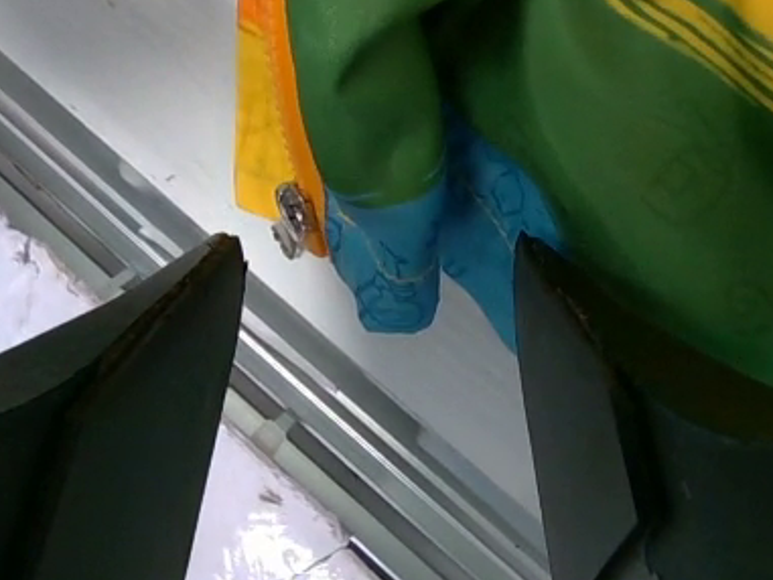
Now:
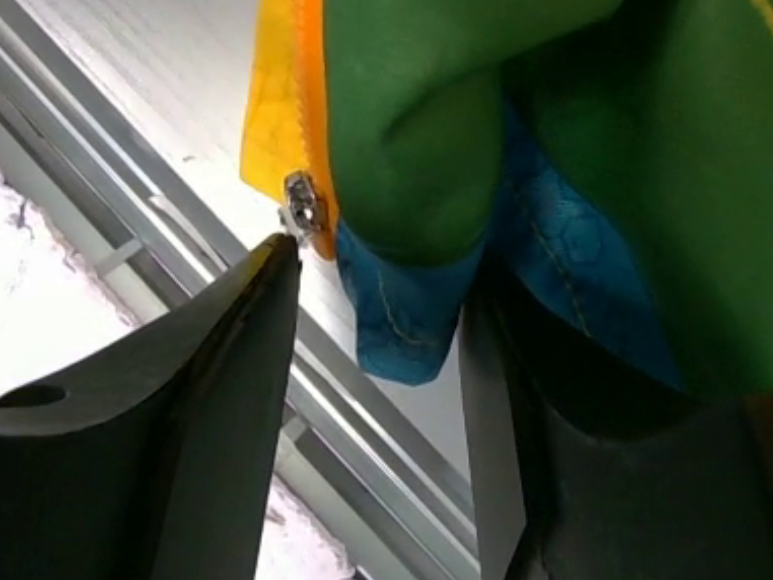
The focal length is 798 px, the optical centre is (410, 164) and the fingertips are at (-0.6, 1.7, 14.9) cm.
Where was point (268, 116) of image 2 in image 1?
[255, 145]
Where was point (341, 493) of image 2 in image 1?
[331, 475]
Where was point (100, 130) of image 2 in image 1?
[90, 174]
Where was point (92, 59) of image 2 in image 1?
[80, 102]
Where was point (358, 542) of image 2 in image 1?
[348, 514]
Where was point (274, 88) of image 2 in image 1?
[257, 120]
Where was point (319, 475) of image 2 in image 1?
[309, 460]
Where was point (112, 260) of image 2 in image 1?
[110, 287]
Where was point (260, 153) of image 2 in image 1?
[251, 179]
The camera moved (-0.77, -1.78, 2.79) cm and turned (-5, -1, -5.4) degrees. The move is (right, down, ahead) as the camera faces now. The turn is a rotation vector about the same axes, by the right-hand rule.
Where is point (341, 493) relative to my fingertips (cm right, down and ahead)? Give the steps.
Match in image 1: (331, 475)
Lens distortion: small
With the camera's turn undone = (331, 475) rotated by (5, 1, 5.4) degrees = (322, 389)
Parallax in y = 389 - 493 = -104 px
Pixels from centre = 389 - 164 = 225 px
Depth = (focal length · move down - pixels from centre · move ahead) / parallax = (798 · (-1.78) - 225 · 2.79) / (-104) = (-1420.44 - 627.75) / (-104) = -2048.19 / (-104) = 19.7 cm
Right of the camera = (x - centre x) · depth / focal length = (341 - 410) · 19.7 / 798 = -1.7 cm
Down from the camera = (y - centre y) · depth / focal length = (493 - 164) · 19.7 / 798 = 8.1 cm
Offset = (right, down, depth) - fingertips = (-1.7, 8.1, 19.7) - (-0.6, 1.7, 14.9) = (-1.1, 6.4, 4.8) cm
Between the fingers? no
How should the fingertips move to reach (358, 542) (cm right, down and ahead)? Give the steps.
Match in image 1: (348, 514)
Lens distortion: small
With the camera's turn undone = (348, 514) rotated by (5, 1, 5.4) degrees = (335, 427)
Parallax in y = 427 - 542 = -115 px
Pixels from centre = 427 - 164 = 263 px
Depth = (focal length · move down - pixels from centre · move ahead) / parallax = (798 · (-1.78) - 263 · 2.79) / (-115) = (-1420.44 - 733.77) / (-115) = -2154.21 / (-115) = 18.7 cm
Right of the camera = (x - centre x) · depth / focal length = (358 - 410) · 18.7 / 798 = -1.2 cm
Down from the camera = (y - centre y) · depth / focal length = (542 - 164) · 18.7 / 798 = 8.9 cm
Offset = (right, down, depth) - fingertips = (-1.2, 8.9, 18.7) - (-0.6, 1.7, 14.9) = (-0.6, 7.2, 3.8) cm
Between the fingers? no
